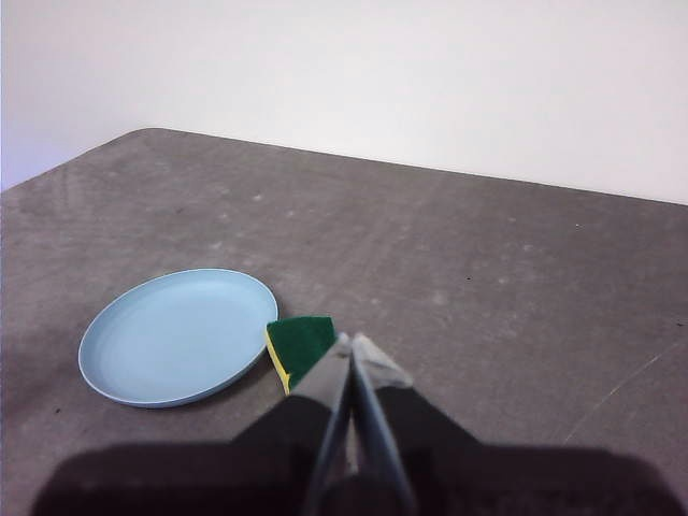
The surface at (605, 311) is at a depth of 53 cm.
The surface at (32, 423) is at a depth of 44 cm.
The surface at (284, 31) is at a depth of 81 cm.
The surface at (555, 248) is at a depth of 63 cm.
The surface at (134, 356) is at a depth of 50 cm.
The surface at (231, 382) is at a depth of 45 cm.
